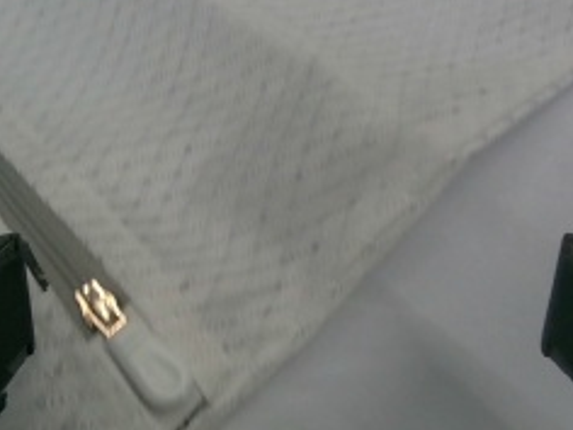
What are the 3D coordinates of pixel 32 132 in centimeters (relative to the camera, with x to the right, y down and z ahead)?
(-6.7, -2.2, 13.4)

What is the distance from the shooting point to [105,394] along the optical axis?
0.313 feet

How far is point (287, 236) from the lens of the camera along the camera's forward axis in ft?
0.390

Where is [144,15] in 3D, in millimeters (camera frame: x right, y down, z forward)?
(-45, -62, 162)

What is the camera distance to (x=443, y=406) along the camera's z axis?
0.409 feet

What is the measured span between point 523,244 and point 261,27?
98mm

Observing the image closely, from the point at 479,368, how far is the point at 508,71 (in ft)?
0.293

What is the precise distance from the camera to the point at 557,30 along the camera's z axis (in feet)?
0.571

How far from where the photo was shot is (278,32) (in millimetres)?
165

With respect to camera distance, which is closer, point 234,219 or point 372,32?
point 234,219

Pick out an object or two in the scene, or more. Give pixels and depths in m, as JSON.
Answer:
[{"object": "metal slider", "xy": [103, 307], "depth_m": 0.105}]

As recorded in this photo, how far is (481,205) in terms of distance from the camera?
0.146m

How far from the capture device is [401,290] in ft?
0.443

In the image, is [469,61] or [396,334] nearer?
[396,334]

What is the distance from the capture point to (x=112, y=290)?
10.7 centimetres

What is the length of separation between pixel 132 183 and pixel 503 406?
10.2 centimetres

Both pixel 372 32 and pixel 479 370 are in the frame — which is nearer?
pixel 479 370

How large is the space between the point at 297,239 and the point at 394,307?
0.108ft
